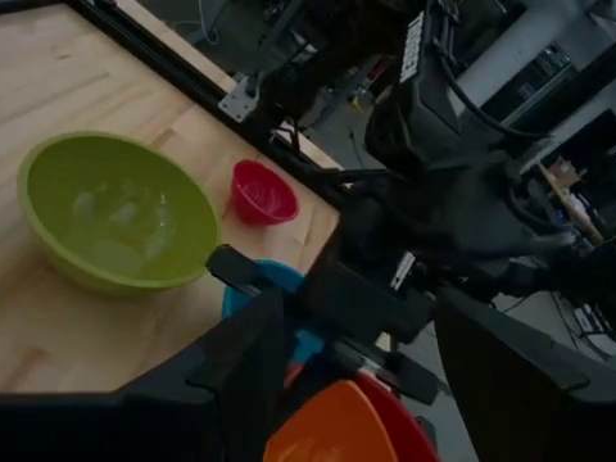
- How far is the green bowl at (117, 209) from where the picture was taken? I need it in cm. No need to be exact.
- roughly 47 centimeters
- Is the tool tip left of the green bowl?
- no
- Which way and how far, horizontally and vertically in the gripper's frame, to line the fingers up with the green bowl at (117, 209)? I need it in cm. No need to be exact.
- 25 centimeters left, 8 centimeters down
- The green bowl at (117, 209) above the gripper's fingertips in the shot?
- yes
